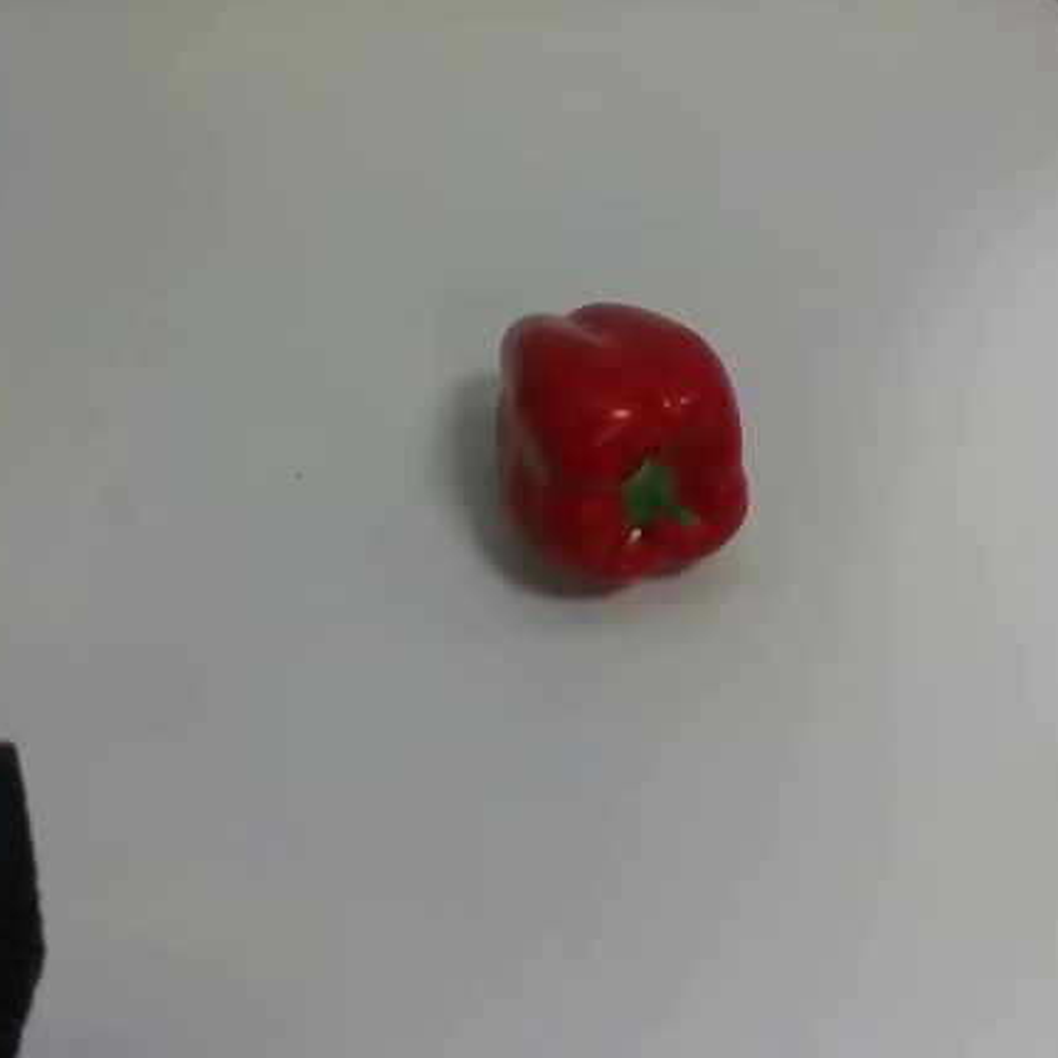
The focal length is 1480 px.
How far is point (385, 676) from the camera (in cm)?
43.1
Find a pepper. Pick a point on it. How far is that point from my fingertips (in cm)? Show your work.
Where the fingertips would meet: at (614, 857), depth ≈ 12.0 cm
Pepper: at (620, 435), depth ≈ 42.3 cm
Forward = object depth - fingertip depth = 42.3 - 12.0 = 30.3 cm
Right of the fingertips ≈ 1.4 cm
Down from the fingertips ≈ -4.2 cm
Straight-line distance = √(forward² + right² + down²) = √(30.3² + 1.4² + (-4.2)²) = 30.6 cm
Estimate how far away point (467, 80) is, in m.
0.611
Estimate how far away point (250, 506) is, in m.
0.466
